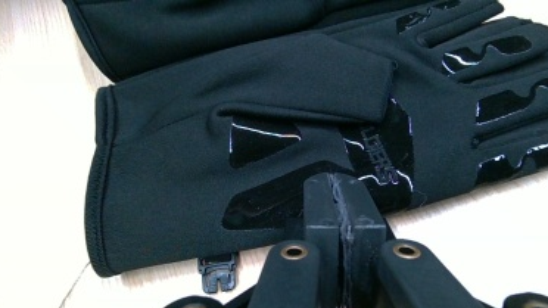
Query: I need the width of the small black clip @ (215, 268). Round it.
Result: 1cm.
